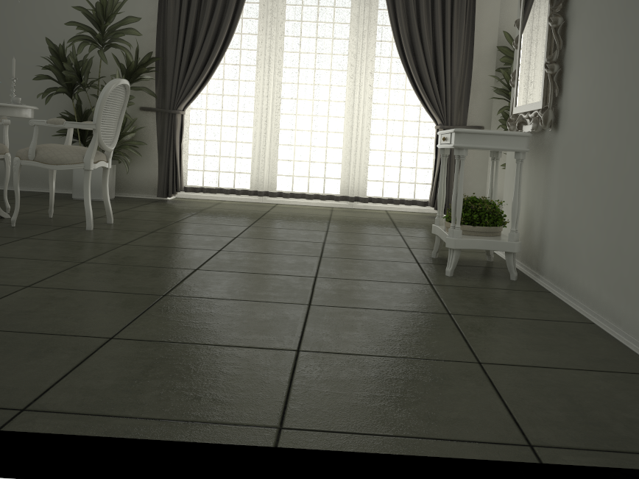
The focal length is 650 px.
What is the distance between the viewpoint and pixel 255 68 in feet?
22.1

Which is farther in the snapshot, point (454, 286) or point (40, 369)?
point (454, 286)

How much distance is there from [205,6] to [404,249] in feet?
12.0

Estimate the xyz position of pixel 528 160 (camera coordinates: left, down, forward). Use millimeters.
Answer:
(-1262, -476, 3894)

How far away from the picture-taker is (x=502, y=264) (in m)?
4.04

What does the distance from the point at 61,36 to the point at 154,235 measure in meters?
3.58

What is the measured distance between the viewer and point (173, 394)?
1731 mm

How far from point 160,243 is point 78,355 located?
2.17 m

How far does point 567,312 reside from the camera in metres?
2.89

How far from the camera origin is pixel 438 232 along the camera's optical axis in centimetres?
402

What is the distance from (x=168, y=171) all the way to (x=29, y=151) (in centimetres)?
238

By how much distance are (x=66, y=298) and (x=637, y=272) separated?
2203mm

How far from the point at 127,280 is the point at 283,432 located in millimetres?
1689

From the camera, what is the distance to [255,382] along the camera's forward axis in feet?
6.05

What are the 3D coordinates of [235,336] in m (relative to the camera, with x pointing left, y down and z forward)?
(0.29, 0.33, 2.26)

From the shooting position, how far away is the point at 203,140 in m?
6.88

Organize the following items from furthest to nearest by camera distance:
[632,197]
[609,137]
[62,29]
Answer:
[62,29]
[609,137]
[632,197]

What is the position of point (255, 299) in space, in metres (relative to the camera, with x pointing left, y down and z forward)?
(0.27, 0.25, 2.80)

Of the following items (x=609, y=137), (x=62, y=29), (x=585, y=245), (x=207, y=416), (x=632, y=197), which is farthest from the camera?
(x=62, y=29)

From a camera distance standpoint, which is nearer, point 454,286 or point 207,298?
point 207,298

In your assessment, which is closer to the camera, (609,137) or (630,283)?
(630,283)

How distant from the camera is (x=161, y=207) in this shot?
614cm

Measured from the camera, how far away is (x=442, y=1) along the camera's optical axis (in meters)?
6.43
